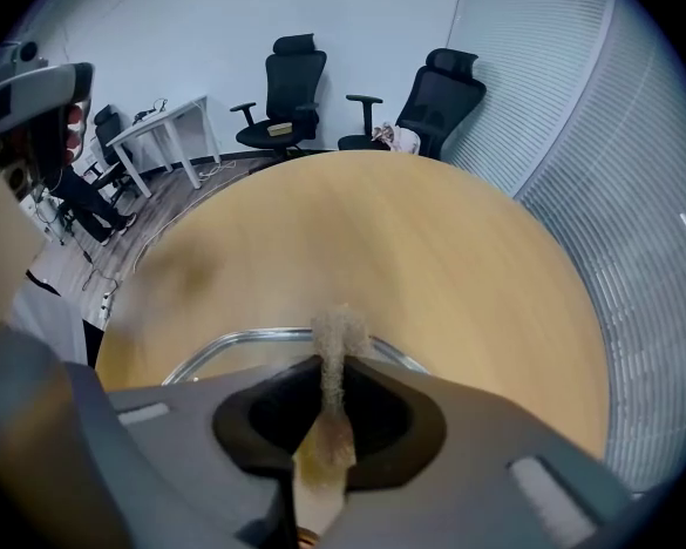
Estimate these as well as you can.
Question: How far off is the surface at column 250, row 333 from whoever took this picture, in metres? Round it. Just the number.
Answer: 0.14

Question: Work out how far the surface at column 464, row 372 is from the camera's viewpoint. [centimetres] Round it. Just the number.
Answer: 15

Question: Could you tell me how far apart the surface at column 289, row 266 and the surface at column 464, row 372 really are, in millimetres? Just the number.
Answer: 215

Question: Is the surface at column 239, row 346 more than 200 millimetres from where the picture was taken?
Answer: No.

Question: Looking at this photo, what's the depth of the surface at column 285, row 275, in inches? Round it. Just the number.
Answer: 7

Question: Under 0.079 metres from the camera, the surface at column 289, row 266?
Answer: No.

